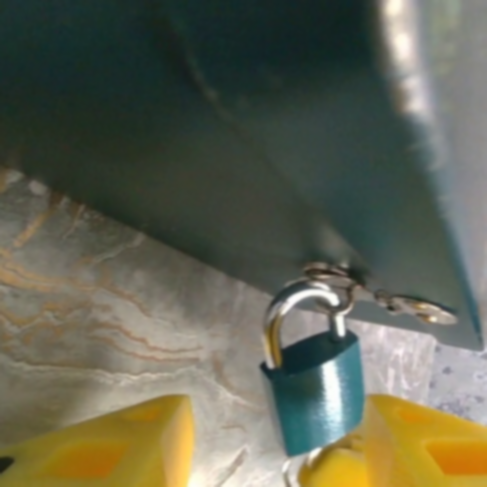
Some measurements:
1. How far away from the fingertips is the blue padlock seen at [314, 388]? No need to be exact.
About 11 millimeters
